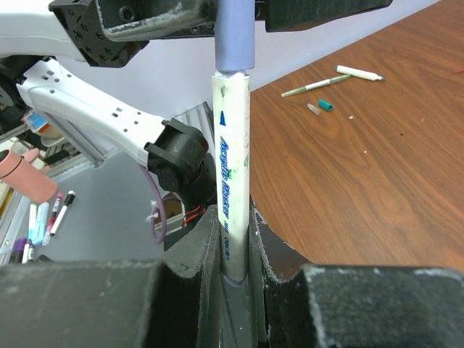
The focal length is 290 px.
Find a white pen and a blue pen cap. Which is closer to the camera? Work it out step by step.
White pen: pixel (359, 72), depth ≈ 55.9 cm
Blue pen cap: pixel (235, 35), depth ≈ 8.1 cm
Compare the depths: 8.1 < 55.9
Closer: blue pen cap
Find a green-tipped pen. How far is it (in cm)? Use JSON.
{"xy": [317, 85], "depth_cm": 58.7}
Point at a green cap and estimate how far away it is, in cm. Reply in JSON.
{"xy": [322, 106], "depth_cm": 54.3}
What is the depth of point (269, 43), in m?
0.638
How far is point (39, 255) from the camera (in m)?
0.572
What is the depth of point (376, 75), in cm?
53.7
